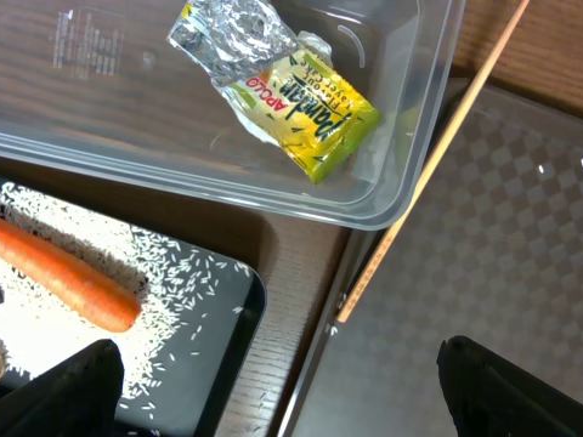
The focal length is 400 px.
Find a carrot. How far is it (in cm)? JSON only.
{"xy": [89, 291], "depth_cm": 25.7}
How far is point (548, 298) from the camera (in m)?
0.298
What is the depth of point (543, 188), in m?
0.283
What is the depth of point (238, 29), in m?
0.219
